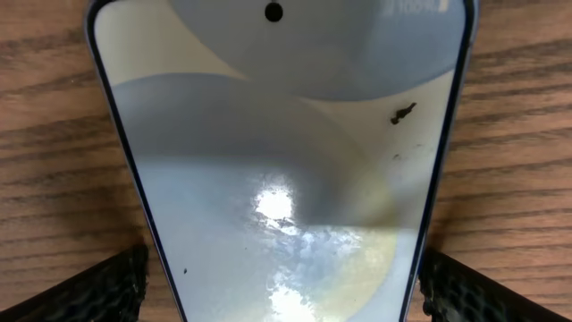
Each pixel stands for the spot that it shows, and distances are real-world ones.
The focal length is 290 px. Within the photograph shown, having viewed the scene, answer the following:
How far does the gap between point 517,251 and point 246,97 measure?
0.323 feet

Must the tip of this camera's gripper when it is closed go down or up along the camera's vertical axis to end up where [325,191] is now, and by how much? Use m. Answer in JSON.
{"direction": "up", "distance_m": 0.026}

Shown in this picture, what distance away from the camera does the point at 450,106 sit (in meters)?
0.07

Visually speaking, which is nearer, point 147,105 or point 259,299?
point 147,105

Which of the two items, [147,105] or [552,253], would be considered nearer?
[147,105]

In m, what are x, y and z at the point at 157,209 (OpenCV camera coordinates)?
(-0.035, 0.013, 0.078)

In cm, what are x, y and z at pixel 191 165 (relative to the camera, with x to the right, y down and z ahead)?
(-2.4, 0.1, 7.2)

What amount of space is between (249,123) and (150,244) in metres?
0.06

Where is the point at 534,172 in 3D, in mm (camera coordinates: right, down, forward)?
(68, 3, 79)

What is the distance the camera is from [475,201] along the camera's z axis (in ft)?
0.28

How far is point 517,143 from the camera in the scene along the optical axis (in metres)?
0.07

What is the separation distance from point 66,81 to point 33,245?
0.06m

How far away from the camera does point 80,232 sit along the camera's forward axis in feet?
0.30

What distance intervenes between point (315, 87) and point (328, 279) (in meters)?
0.06

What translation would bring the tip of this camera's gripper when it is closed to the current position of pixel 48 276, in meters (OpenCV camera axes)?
(-0.083, 0.007, 0.006)

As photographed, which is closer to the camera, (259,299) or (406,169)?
(406,169)

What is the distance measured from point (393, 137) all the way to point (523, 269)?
75 mm

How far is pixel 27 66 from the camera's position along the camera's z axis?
0.220 ft

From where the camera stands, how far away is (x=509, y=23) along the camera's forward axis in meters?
0.06

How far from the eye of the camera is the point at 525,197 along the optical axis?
0.08m

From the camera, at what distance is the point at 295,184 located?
0.07 metres

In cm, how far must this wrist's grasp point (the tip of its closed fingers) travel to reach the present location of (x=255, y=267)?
1.2

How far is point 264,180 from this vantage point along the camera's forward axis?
0.242 feet

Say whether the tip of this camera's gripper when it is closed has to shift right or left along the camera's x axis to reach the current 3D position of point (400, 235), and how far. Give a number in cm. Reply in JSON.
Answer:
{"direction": "right", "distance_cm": 3.3}
